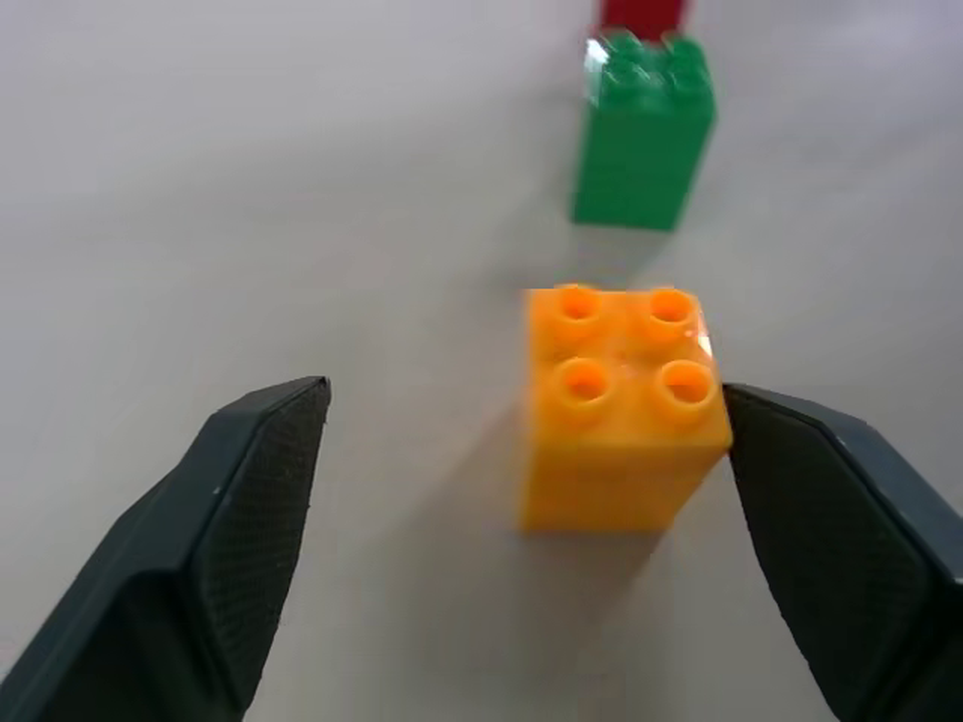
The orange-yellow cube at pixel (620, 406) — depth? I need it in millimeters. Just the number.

98

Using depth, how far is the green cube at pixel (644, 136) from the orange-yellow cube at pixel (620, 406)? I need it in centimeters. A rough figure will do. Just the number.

10

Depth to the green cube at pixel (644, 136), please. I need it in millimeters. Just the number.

160

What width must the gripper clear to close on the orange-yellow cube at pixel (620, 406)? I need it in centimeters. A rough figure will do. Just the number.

3

